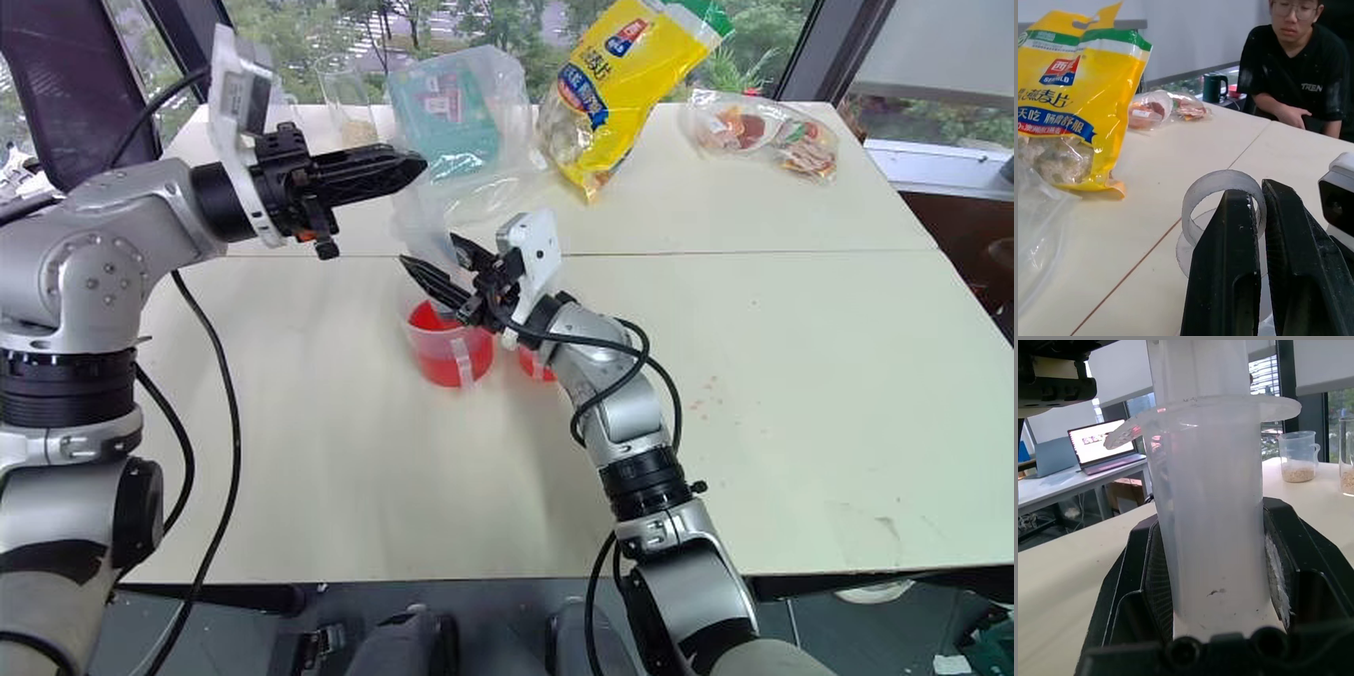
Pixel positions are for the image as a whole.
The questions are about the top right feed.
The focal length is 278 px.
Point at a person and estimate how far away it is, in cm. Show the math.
Location: (1306, 63)
Edge pixels: (1244, 46), (1349, 75)
Span in the image = sqrt((1349 - 1244)^2 + (75 - 46)^2) = 109 px
Actual span ≈ 41.7 cm
Distance from the camera = focal length * actual span / span in the image = 278 * 41.7 / 109 = 106.4 cm
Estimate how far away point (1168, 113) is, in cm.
65.7
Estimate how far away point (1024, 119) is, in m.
0.391
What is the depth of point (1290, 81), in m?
1.042
